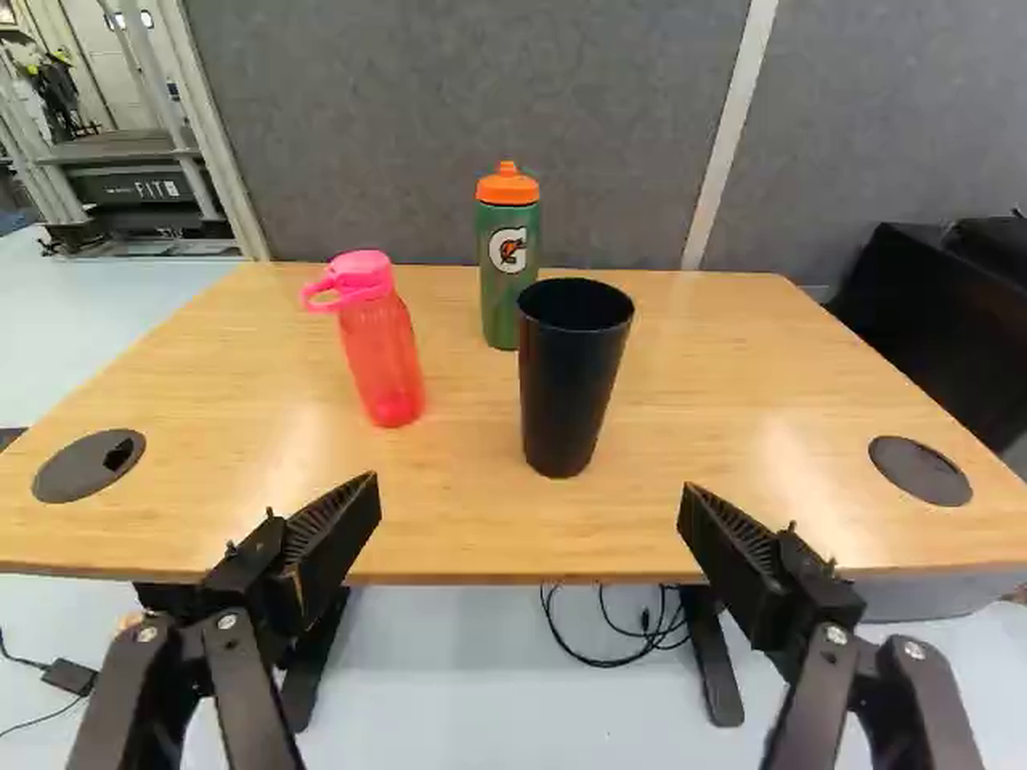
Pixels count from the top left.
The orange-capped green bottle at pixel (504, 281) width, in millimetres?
73 millimetres.
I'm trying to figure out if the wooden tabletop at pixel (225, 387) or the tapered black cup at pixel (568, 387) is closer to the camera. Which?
The tapered black cup.
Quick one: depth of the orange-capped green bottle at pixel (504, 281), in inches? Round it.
18 inches.
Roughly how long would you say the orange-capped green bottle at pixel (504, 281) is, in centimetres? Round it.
22 centimetres.
